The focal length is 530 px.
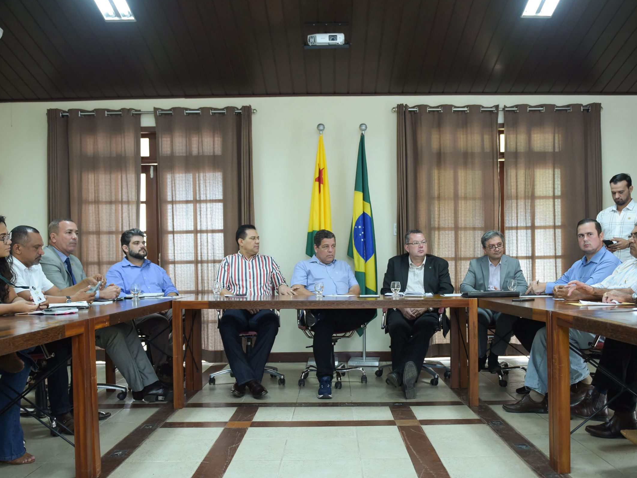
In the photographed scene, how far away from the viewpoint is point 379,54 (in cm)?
452

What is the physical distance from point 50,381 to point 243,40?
9.55ft

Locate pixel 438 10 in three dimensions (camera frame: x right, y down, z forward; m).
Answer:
(0.91, -1.75, 4.06)

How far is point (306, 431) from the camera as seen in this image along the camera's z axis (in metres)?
2.88

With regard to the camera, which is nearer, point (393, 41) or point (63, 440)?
point (63, 440)

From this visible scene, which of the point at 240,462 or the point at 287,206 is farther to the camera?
the point at 287,206

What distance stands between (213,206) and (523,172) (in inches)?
115

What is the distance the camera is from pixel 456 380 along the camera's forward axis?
381 centimetres

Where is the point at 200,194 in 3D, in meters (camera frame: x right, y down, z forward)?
(-1.10, -0.42, 5.01)

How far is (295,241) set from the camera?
16.7ft

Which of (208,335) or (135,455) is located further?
(208,335)

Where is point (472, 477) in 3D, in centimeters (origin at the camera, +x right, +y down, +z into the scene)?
(64, 99, 222)

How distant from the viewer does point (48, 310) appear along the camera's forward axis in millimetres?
2527

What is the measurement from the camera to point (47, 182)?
511 cm

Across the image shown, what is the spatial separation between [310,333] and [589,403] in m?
1.98

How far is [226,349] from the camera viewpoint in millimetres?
3694

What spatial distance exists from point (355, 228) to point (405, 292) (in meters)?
0.95

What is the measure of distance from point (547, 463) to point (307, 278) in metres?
2.42

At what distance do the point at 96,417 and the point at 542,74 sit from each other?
4.45 metres

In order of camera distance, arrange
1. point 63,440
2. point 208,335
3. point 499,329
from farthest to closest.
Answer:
point 208,335 → point 499,329 → point 63,440

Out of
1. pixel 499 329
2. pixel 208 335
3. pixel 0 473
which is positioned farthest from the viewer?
pixel 208 335

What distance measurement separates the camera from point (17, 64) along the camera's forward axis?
4.59 meters

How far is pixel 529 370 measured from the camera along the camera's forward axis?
10.5 ft
